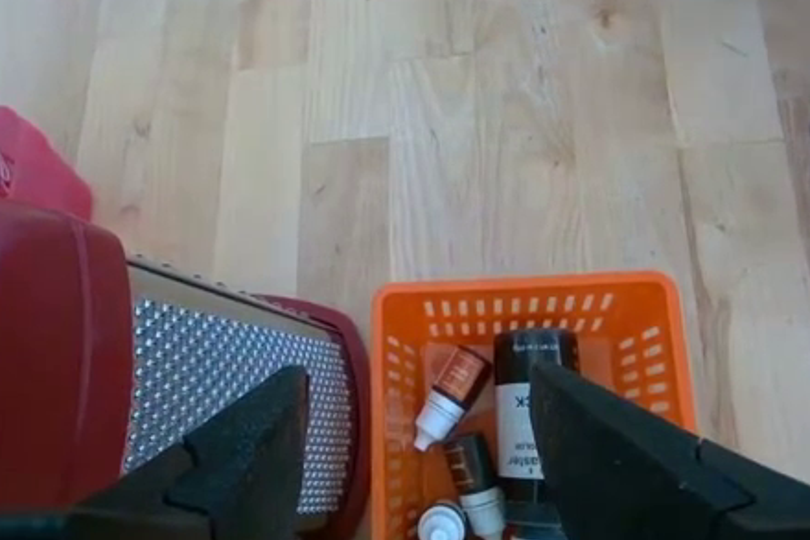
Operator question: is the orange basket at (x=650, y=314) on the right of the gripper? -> Yes
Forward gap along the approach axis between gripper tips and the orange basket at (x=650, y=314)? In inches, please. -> 4 inches
